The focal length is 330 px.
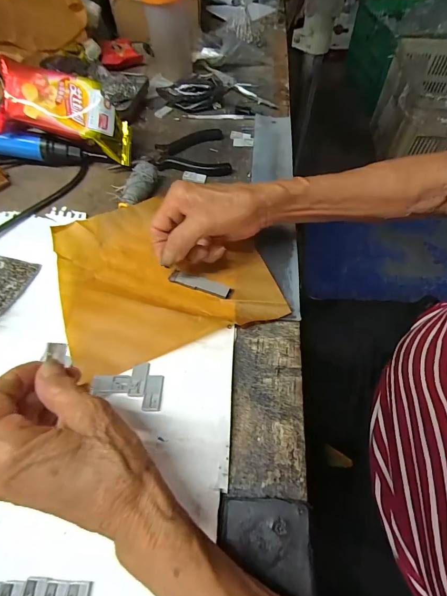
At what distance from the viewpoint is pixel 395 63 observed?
4.702 feet

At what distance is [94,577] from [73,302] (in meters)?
0.205

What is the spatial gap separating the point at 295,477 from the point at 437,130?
4.862 feet

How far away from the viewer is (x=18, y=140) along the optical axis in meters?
0.418

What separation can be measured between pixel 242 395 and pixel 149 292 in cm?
13.5

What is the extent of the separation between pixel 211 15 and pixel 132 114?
0.455 m

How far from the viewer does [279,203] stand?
286 mm

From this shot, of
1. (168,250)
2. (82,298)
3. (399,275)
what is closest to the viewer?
(168,250)

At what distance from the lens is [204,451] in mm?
251

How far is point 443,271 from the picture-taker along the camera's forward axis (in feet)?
3.336

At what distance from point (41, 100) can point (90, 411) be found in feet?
1.212

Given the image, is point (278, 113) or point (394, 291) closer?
point (278, 113)

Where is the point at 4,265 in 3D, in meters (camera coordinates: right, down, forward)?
(-0.215, -0.033, 0.333)

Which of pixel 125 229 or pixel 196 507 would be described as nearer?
pixel 196 507

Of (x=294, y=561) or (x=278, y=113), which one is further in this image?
(x=278, y=113)

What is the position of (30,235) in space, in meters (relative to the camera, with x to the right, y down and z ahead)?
(-0.216, -0.071, 0.376)

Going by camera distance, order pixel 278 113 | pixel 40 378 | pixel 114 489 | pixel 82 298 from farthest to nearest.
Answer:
pixel 278 113
pixel 82 298
pixel 40 378
pixel 114 489

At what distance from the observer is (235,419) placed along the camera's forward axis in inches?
10.58

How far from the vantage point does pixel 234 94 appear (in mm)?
532

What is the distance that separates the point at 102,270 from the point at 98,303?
4.6 cm

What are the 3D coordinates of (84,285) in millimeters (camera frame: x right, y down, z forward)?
(-137, -13, 334)

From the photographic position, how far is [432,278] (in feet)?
3.345

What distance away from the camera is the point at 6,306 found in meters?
0.323
